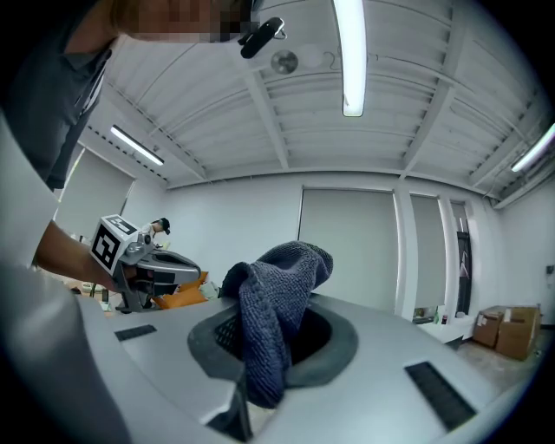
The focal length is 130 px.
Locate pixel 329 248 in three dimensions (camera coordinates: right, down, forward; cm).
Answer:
(76.4, 33.4, 183.2)

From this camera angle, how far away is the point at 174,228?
279.3 cm

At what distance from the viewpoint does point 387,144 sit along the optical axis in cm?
130.8

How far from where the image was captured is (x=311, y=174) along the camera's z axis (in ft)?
6.828

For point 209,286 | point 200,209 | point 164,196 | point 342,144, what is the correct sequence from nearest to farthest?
point 342,144 < point 209,286 < point 200,209 < point 164,196

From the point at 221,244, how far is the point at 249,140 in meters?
1.795

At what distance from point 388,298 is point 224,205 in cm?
316.8

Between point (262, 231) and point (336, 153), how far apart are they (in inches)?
65.79

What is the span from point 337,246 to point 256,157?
1.962 metres

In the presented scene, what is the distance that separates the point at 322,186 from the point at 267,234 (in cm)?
118.1

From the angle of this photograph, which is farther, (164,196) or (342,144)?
(164,196)

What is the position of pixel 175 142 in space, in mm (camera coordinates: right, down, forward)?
(-1836, -1508, 1795)

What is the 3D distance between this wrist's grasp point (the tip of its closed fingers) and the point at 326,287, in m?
1.912

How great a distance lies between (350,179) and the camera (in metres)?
1.873

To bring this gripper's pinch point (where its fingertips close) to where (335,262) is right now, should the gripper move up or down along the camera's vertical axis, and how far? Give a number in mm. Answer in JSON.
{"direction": "down", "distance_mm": 472}

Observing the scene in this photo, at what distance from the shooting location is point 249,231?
2.132 meters

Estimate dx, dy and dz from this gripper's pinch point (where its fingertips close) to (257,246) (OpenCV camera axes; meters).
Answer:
(-0.300, 0.275, 1.903)

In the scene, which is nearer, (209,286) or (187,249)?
(209,286)

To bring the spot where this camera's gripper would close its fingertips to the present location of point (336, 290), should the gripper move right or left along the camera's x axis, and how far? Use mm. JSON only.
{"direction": "right", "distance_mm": 844}

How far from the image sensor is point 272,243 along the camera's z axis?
1.954 metres

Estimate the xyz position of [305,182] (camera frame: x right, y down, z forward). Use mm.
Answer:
(481, -720, 2105)

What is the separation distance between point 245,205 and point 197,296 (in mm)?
1648

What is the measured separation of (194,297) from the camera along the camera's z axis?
1.479m

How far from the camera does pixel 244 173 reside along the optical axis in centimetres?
230.2

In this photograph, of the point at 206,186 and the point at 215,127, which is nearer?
the point at 215,127

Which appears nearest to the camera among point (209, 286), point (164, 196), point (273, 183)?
point (209, 286)

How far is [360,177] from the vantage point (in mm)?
1813
